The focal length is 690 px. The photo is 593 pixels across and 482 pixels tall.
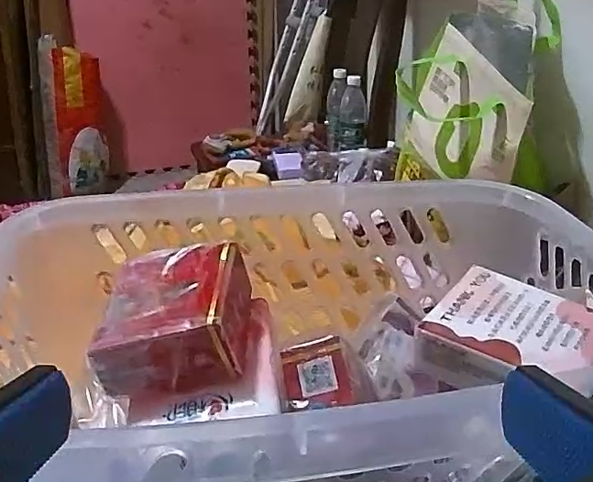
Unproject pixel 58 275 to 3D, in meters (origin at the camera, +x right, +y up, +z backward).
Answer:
(-0.119, -0.018, -0.328)

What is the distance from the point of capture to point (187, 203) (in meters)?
0.343

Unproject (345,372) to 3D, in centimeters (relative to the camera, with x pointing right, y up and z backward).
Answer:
(1.6, -4.4, -22.6)

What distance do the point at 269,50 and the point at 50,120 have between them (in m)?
0.892

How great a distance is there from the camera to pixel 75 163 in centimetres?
241.8

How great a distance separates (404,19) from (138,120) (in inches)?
57.05

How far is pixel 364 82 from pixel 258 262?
135.7 cm

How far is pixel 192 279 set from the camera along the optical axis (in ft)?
0.796

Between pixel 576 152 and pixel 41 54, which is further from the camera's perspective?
pixel 41 54

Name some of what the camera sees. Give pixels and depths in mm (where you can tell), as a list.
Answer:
- clear plastic basket (285, 209)
- smaller red box (322, 374): 225 mm

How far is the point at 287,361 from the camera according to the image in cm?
23.2

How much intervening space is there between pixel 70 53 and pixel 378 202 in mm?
2230

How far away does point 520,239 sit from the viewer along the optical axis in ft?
1.190

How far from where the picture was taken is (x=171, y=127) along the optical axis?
2730mm

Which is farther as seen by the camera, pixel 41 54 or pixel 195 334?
pixel 41 54

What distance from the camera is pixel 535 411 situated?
12.3 centimetres

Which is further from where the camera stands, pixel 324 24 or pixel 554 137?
pixel 324 24

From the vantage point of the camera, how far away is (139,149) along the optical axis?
272.2 cm
